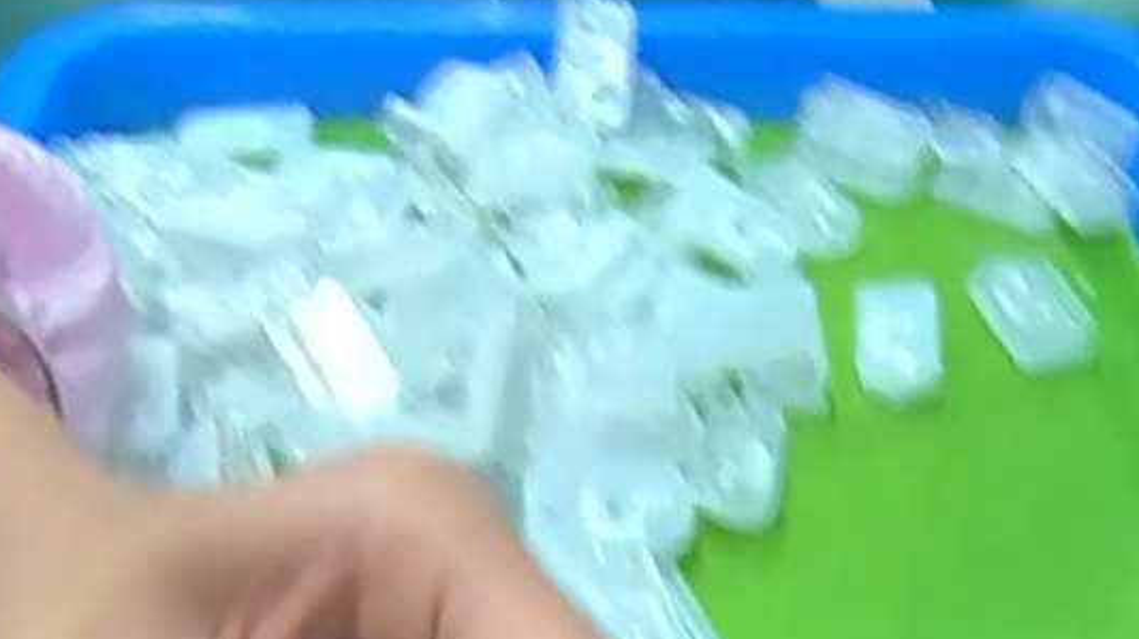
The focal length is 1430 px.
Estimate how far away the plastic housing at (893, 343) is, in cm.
36.4
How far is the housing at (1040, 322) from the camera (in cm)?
37.5
